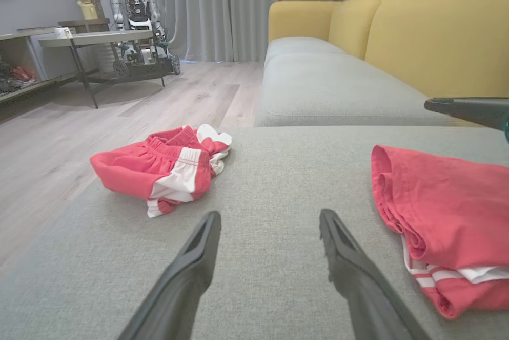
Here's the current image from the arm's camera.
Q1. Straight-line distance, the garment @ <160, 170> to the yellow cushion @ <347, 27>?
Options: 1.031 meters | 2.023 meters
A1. 2.023 meters

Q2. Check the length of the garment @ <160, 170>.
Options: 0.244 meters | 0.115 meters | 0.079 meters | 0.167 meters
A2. 0.167 meters

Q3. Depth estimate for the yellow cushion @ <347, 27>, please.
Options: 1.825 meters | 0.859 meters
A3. 1.825 meters

